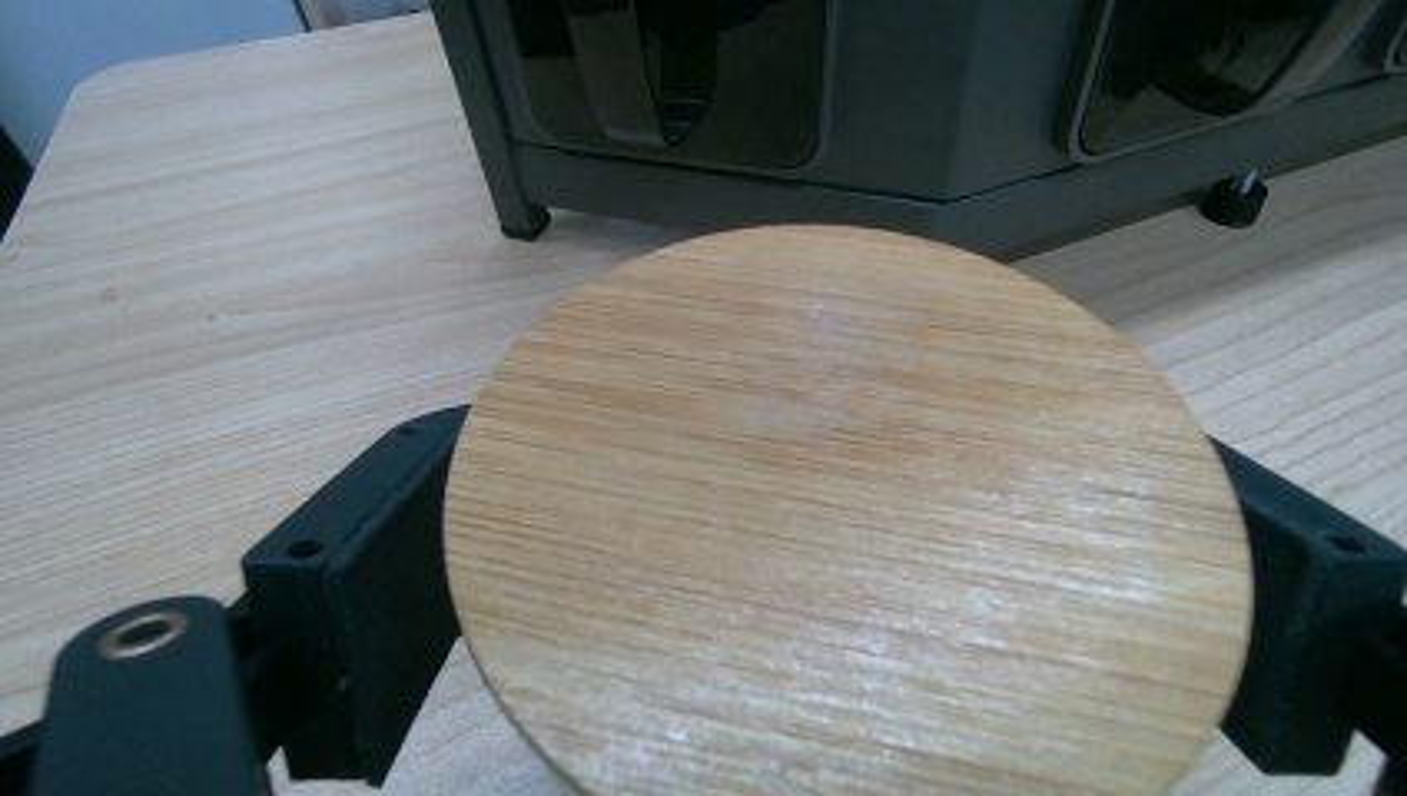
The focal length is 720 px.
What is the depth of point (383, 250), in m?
0.254
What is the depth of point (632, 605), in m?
0.062
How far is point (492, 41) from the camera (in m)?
0.201
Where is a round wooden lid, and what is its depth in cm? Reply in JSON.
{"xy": [847, 538], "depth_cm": 6.5}
